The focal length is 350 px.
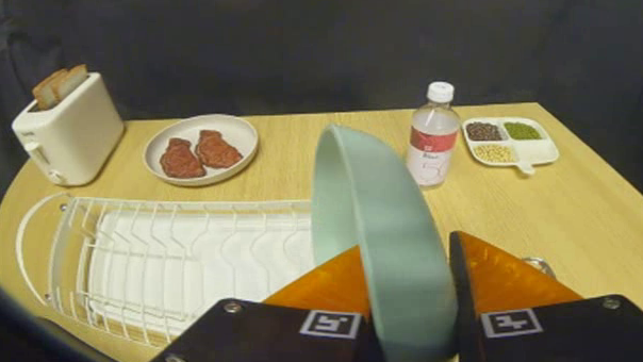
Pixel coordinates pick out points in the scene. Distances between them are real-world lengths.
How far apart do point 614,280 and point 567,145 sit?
339 millimetres

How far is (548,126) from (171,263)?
70.8cm

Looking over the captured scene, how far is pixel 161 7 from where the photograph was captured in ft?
1.86

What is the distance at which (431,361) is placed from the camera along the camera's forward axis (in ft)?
0.27

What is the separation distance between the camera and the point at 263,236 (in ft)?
1.39

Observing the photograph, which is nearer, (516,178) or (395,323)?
(395,323)

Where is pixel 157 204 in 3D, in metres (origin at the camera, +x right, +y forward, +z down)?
(-0.238, 0.464, 0.049)

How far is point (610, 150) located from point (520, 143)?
0.58 m

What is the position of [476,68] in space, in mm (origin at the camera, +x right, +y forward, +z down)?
(322, 645, -268)

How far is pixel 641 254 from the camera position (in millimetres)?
321

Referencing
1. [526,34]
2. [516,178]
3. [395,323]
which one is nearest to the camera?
[395,323]

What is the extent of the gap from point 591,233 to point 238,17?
2.381 feet

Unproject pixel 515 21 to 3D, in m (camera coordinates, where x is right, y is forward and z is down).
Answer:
(0.385, 0.554, -0.365)

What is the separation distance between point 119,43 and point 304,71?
1.435 ft

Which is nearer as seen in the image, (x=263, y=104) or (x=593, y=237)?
(x=593, y=237)

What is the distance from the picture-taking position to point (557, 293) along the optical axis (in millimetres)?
79

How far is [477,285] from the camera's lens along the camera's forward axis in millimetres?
93

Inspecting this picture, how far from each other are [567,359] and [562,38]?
799 millimetres

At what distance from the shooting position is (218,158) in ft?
1.74

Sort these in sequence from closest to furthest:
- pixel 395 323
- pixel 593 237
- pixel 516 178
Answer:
pixel 395 323 < pixel 593 237 < pixel 516 178

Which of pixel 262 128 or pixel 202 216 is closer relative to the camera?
pixel 202 216

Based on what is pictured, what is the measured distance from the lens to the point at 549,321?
0.205ft

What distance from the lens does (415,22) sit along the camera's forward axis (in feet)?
1.90
